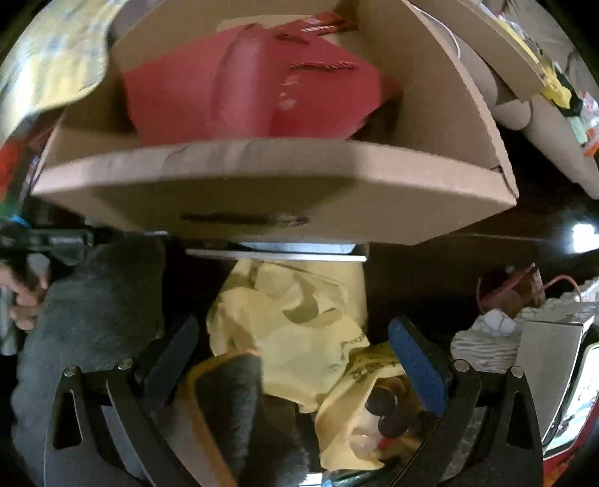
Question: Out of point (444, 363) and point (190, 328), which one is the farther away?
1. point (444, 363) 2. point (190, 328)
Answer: 2

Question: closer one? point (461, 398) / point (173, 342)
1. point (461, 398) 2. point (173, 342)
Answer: 1

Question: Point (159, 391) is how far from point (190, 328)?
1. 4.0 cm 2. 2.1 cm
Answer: 1

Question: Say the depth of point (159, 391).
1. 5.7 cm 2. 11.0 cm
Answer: 1

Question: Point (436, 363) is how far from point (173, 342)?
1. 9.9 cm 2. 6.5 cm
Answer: 1

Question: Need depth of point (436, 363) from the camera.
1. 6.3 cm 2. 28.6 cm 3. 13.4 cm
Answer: 1

